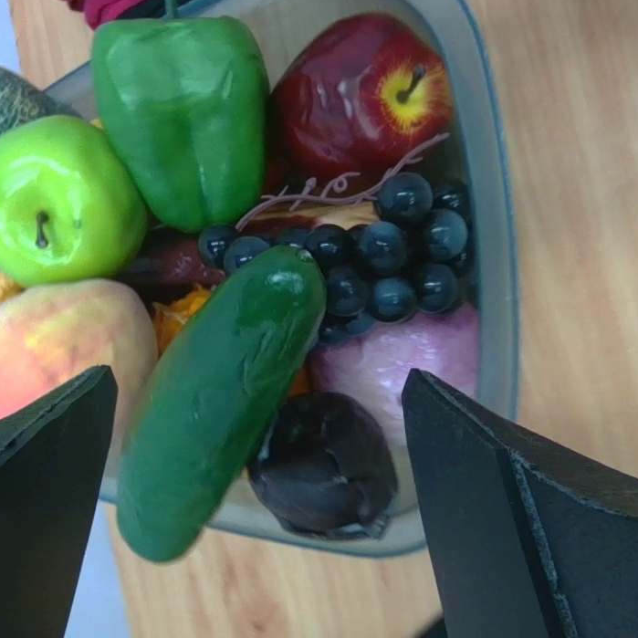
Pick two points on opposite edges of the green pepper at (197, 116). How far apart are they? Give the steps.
Physical size ≈ 8.4 cm
Edges: (138, 19), (253, 206)
Size in pixels = sqrt((253 - 138)^2 + (206 - 19)^2) = 220 px
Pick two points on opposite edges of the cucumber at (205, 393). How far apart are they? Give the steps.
Physical size ≈ 4.3 cm
Edges: (156, 366), (267, 428)
Size in pixels = sqrt((267 - 156)^2 + (428 - 366)^2) = 127 px
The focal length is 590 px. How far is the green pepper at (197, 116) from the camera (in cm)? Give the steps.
Depth = focal length * physical size / size in pixels = 590 * 8.4 / 220 = 22.5 cm
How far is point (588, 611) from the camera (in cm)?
6.6
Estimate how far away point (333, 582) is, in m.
0.35
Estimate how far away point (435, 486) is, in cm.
12.3
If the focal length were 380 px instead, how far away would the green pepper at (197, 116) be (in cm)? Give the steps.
Depth = focal length * physical size / size in pixels = 380 * 8.4 / 220 = 14.5 cm
